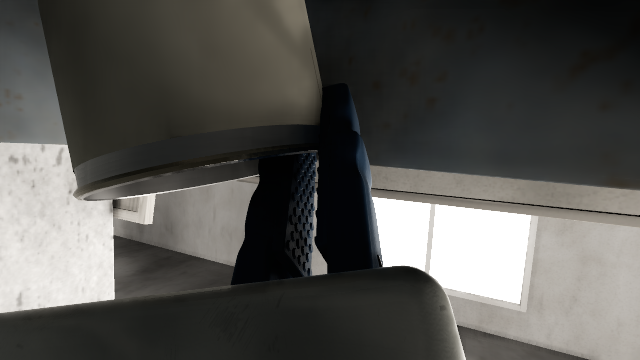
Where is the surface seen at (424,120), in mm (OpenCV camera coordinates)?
(49, -28, 140)

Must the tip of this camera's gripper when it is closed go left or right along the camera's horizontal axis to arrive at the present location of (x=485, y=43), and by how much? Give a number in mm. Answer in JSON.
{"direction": "right", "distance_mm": 64}

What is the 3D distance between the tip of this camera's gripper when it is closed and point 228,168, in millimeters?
78

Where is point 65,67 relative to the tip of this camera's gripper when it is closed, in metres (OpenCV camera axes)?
(-0.078, -0.002, -0.044)

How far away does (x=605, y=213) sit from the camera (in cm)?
35.6

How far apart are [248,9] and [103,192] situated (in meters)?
0.10

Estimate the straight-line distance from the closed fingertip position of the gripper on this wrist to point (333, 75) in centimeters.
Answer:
5.7

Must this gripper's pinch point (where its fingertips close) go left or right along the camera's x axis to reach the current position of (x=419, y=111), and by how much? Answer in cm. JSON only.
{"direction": "right", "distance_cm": 4.4}

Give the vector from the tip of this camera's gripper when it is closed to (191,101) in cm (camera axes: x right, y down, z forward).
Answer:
(-3.9, 1.0, -5.0)

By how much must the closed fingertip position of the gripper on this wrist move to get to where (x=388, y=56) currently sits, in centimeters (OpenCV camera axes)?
(3.2, -3.1, 2.0)

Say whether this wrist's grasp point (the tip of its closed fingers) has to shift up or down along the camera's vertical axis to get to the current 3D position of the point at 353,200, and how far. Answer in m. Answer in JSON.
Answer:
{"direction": "down", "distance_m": 0.037}

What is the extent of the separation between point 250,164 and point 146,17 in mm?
105

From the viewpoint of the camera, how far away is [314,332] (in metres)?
0.05

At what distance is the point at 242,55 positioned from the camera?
8.9 cm

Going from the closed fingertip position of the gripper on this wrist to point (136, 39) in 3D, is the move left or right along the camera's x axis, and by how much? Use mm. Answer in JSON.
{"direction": "left", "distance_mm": 53}

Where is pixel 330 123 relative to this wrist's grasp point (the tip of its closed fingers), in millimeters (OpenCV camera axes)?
(1, 11, -26)

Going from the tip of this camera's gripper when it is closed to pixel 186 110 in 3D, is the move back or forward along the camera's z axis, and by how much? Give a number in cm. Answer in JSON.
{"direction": "back", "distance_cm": 5.1}

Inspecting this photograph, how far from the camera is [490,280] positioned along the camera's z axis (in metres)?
3.22

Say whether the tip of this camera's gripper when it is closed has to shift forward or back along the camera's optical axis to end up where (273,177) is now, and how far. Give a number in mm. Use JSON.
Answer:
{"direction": "back", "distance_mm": 37}
